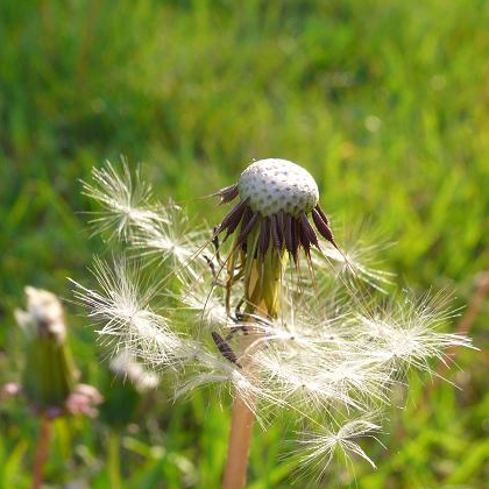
Camera distance of the green bud at pixel 45,351, in m?
0.239m.

Camera distance of the dandelion seed head at pixel 259,306, in m?
0.195m.

Camera distance of point 381,346, in m?
0.209m.

